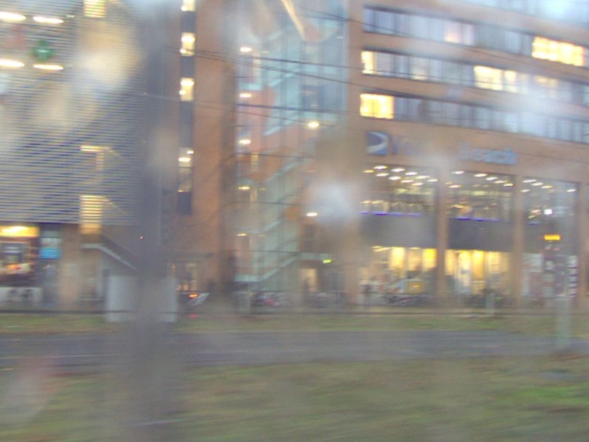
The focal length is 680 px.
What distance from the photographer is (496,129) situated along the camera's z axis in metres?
59.4

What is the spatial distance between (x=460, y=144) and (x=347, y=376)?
163 feet

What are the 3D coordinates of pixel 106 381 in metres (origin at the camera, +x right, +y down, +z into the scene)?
(-2.46, 2.02, 8.52)

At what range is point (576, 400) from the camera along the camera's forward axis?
833 cm

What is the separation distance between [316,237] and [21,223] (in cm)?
1756

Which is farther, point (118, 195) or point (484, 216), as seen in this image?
point (118, 195)

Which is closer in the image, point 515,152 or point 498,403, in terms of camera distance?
point 498,403

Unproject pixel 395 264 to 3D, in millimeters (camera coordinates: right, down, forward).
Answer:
(7597, 3257, 54554)

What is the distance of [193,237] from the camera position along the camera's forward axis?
158ft

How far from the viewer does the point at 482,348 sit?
47.8 ft

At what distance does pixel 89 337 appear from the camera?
1443 cm

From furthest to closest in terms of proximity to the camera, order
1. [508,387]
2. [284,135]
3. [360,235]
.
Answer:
[360,235] > [284,135] > [508,387]

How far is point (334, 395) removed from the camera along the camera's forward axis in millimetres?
8368

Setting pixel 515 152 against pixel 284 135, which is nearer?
pixel 284 135

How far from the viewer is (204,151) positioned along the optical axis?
4878cm

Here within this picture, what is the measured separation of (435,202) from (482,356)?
43.7m

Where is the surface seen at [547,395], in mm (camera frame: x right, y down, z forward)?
(3054, 2079, 8852)

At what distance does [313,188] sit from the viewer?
47.8 m

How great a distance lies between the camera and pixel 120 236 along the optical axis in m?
42.3

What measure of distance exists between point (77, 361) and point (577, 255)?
199 ft

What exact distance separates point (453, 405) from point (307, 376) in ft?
8.01

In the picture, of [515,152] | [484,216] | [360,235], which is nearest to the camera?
[484,216]

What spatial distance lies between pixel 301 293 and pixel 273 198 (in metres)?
7.29
